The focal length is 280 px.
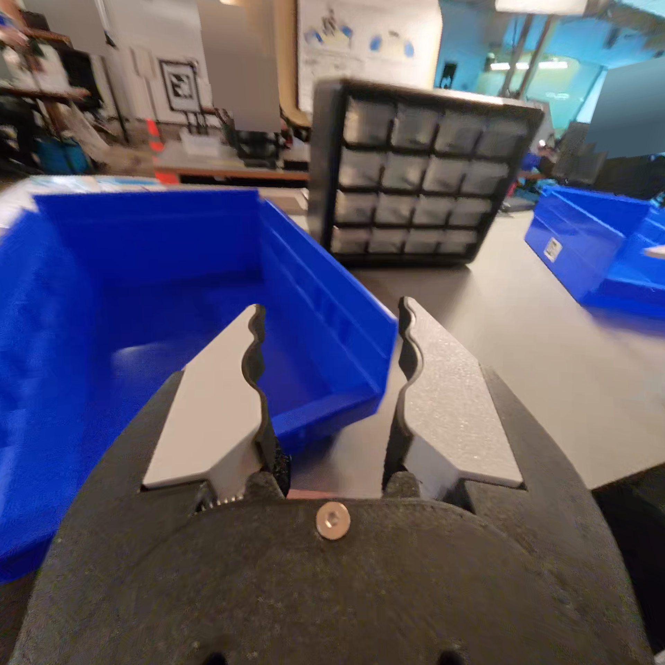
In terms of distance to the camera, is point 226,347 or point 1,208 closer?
point 226,347

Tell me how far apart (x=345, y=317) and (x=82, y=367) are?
0.722 feet

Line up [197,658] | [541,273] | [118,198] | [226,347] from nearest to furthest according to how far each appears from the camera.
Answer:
[197,658] < [226,347] < [118,198] < [541,273]

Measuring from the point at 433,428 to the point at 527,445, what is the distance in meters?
0.022

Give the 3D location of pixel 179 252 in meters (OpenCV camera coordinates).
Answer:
(-0.185, -0.097, 0.337)

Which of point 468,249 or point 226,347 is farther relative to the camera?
point 468,249

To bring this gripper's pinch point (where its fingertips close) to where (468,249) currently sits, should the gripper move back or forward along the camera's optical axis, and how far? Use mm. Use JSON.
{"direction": "forward", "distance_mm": 304}

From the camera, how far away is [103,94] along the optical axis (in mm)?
4313

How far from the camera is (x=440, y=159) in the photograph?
357 millimetres

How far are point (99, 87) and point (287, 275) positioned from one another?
633.5 cm

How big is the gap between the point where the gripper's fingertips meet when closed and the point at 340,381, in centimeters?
9.8

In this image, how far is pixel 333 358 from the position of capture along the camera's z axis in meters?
0.236

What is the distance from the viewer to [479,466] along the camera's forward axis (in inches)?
2.48

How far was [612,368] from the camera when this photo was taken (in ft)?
1.037

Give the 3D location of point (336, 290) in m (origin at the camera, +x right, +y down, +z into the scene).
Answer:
(0.003, -0.033, 0.216)

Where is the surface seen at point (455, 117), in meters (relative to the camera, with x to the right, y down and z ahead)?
(0.143, -0.249, 0.324)

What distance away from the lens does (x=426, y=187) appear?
1.245 ft

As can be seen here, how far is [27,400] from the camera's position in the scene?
6.30 inches

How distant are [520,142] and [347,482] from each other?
45.1cm

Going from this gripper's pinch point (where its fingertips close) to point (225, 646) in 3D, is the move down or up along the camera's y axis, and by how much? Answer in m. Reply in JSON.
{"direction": "down", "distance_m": 0.059}

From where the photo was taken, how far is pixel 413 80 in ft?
1.982

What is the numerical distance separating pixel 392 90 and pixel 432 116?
57mm

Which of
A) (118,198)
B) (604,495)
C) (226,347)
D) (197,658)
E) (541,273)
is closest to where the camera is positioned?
(197,658)

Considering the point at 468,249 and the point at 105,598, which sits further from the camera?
the point at 468,249

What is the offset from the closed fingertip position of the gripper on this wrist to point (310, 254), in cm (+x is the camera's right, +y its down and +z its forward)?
(-1.9, -5.2, 9.1)

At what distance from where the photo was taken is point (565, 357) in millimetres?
323

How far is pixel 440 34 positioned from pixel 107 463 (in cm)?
87.8
